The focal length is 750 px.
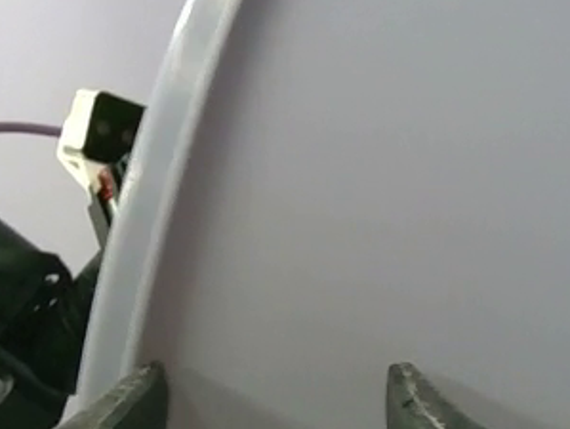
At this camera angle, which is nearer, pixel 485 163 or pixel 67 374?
pixel 485 163

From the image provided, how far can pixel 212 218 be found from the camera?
0.144 metres

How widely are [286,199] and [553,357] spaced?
0.196ft

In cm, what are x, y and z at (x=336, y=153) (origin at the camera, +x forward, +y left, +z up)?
(14.7, -1.0, 1.2)

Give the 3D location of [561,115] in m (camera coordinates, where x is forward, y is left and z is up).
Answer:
(0.152, -0.056, 0.020)

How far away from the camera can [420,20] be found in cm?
15.7

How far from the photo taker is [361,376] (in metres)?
0.144

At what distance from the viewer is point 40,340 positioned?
44.8cm

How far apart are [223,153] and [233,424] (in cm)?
5.4

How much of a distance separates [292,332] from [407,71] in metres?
0.057

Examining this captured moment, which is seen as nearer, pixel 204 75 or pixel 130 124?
pixel 204 75

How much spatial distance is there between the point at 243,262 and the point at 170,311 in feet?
0.056

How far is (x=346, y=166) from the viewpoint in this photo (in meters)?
0.146

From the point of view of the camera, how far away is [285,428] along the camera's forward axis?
5.75 inches

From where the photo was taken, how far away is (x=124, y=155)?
0.454m

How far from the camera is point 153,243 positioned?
0.142 m

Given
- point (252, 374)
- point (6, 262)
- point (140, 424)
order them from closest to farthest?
point (140, 424) → point (252, 374) → point (6, 262)

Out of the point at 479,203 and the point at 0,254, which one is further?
the point at 0,254

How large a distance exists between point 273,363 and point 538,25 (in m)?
0.090

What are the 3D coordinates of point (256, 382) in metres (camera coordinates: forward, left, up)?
(0.145, 0.006, -0.033)

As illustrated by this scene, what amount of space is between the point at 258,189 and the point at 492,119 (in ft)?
0.160

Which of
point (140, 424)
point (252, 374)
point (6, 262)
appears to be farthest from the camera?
point (6, 262)

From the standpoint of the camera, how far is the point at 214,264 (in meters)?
0.144
